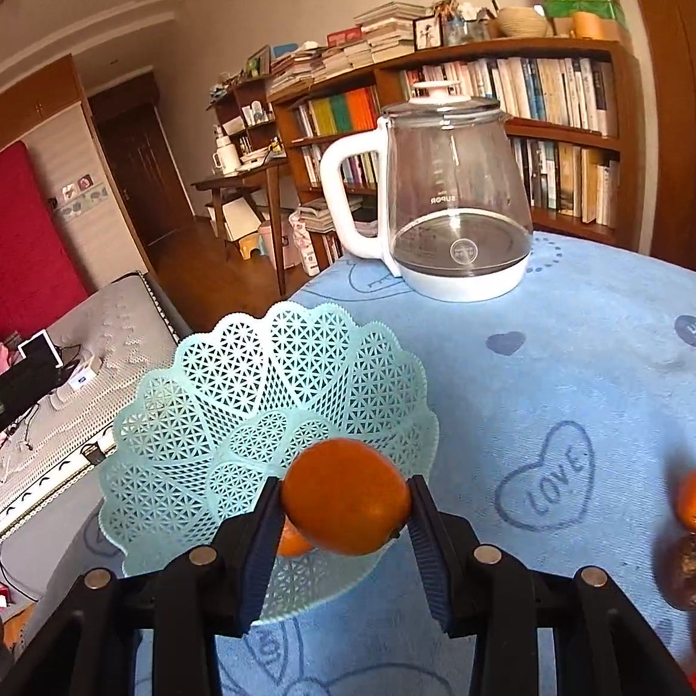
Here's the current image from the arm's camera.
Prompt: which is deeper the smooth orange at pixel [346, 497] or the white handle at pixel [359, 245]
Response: white handle

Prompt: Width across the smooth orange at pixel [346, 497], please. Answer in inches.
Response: 1.5

